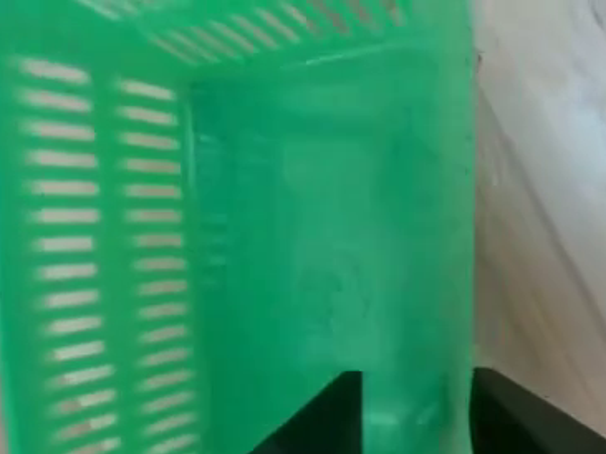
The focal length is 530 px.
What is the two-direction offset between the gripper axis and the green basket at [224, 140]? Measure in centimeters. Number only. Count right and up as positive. [-5.1, 4.5]
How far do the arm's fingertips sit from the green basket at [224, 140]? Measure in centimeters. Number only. 9.3
